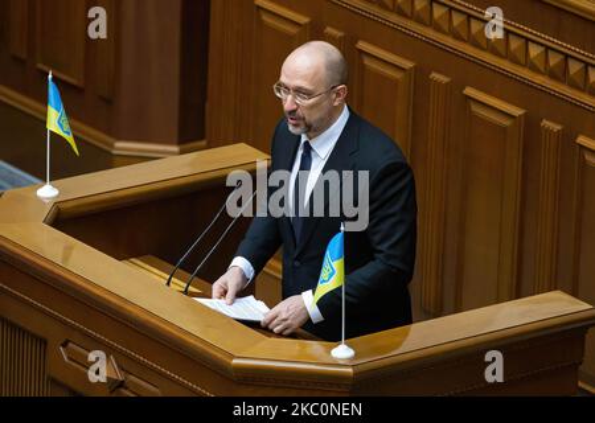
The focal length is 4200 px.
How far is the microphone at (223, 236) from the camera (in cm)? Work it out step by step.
Edges: (253, 192), (183, 293)
True span across the view ≈ 34.9 cm
Span in the image = √((253 - 183)² + (293 - 192)²) = 123 px
Depth = focal length × true span / span in the image = 4200 × 34.9 / 123 = 1191.7 cm
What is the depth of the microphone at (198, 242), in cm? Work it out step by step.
Edges: (239, 183), (169, 285)
True span across the view ≈ 35.6 cm
Span in the image = √((239 - 169)² + (285 - 183)²) = 124 px
Depth = focal length × true span / span in the image = 4200 × 35.6 / 124 = 1205.8 cm
